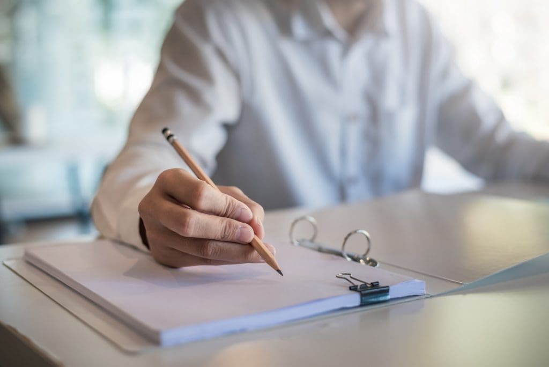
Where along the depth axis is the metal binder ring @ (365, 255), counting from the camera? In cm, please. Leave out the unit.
80.0
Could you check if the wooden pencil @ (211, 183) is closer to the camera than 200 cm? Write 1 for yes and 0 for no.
1
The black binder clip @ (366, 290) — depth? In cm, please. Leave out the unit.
70.6
